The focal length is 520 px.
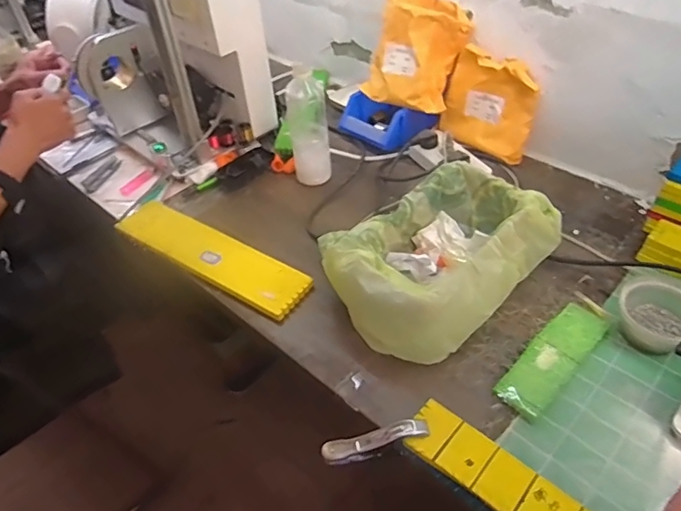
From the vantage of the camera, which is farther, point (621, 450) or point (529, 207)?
point (529, 207)

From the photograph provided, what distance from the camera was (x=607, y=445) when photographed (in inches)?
21.45

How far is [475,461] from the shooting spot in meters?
0.518

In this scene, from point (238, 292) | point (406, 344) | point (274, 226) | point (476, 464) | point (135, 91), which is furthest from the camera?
point (135, 91)

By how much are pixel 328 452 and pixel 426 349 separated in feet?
0.532

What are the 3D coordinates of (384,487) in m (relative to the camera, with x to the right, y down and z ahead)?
(0.104, 0.551, 1.224)

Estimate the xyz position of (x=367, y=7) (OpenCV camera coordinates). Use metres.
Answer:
(0.053, -0.493, 1.024)

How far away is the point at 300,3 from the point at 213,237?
61.7 centimetres

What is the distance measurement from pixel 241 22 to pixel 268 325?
520mm

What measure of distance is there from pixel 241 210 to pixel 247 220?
0.068ft

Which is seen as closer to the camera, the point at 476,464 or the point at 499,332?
the point at 476,464

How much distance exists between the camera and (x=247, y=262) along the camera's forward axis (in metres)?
0.763

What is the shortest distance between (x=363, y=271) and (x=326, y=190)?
0.314 m

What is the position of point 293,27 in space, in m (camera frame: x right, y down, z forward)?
(-0.108, -0.521, 1.179)

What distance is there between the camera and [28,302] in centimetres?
86.6

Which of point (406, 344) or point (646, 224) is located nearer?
point (406, 344)

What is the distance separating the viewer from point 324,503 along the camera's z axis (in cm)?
122.5

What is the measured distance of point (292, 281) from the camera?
0.733m

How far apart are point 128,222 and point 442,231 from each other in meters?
0.490

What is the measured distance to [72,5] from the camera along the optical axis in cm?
112.3

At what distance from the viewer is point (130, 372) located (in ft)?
4.076

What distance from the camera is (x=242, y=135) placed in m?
0.973

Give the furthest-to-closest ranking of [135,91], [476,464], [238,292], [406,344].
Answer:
[135,91], [238,292], [406,344], [476,464]
